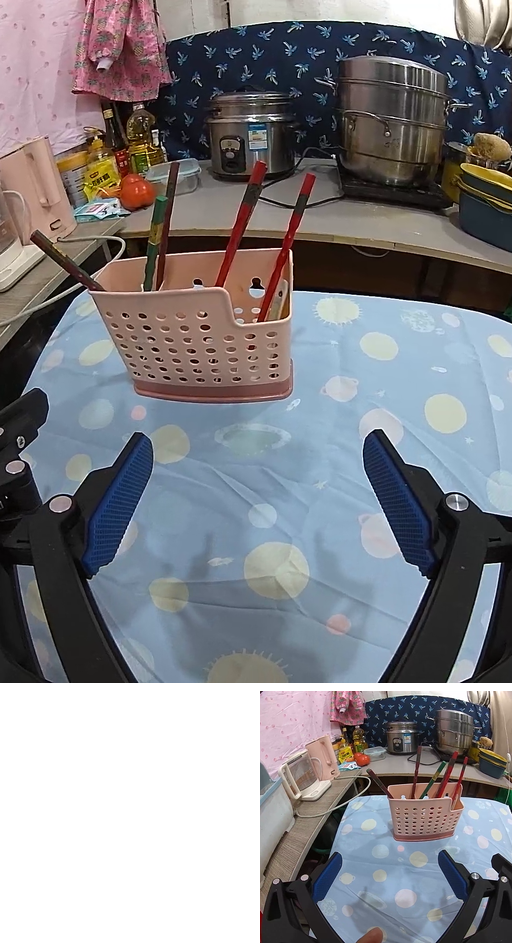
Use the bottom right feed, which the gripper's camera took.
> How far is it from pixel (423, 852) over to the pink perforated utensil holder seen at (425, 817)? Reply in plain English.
Somewhere around 102 mm.
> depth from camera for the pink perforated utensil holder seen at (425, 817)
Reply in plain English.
It's roughly 259 mm from the lens.
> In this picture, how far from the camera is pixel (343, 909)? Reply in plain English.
207 mm or so.
